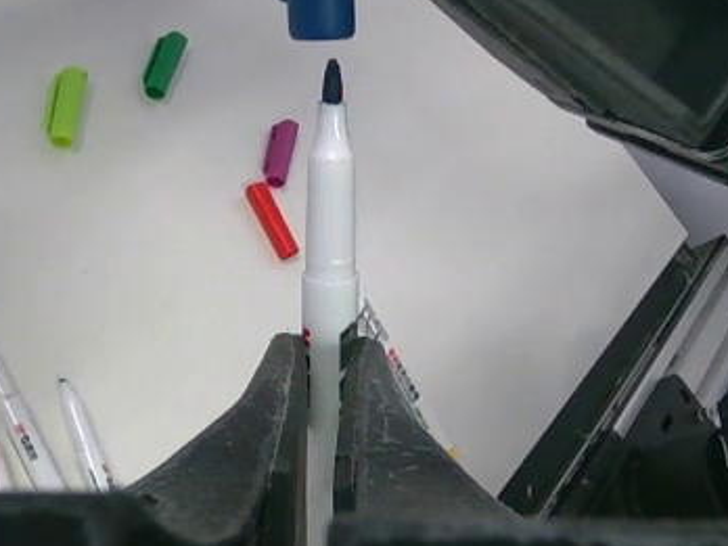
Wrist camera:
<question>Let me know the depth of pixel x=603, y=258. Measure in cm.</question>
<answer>59.0 cm</answer>
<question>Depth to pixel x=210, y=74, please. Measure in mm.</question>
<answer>447 mm</answer>
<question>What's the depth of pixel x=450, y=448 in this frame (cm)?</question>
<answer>43.3 cm</answer>
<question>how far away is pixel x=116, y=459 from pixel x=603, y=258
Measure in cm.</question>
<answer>38.5 cm</answer>
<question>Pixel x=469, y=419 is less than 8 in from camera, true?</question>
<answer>No</answer>
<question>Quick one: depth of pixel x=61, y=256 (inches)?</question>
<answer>14.0 in</answer>
